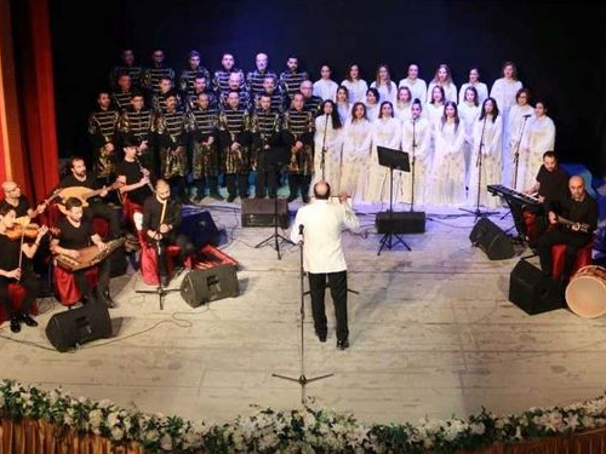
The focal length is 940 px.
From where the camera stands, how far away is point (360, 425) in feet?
21.5

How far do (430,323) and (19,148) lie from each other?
539cm

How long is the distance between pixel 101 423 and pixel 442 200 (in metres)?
8.50

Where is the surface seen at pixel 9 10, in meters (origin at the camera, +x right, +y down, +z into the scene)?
(-3.41, -2.52, 10.97)

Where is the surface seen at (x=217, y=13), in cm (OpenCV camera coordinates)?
(-136, -340, 1498)

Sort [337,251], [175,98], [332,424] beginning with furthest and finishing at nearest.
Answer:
[175,98] → [337,251] → [332,424]

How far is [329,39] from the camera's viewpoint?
1488cm

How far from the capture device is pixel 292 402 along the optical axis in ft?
26.7

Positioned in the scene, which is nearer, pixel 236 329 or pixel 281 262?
pixel 236 329

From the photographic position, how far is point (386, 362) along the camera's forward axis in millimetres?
8858

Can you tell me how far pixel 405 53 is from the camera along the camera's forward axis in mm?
14871

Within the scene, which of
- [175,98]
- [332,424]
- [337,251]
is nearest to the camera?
[332,424]

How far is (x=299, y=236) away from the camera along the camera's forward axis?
28.1ft

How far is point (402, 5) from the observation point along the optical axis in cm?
1468

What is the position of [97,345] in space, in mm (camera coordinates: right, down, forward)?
(-2025, 1171, 9287)

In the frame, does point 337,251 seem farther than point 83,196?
No

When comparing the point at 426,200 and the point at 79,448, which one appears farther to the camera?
the point at 426,200

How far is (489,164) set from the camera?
1384 centimetres

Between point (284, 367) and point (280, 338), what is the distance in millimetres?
652

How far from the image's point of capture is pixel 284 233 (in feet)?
41.4

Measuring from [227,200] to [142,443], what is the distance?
26.1 feet

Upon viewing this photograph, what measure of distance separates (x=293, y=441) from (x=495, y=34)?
992cm

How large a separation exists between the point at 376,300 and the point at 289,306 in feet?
3.21
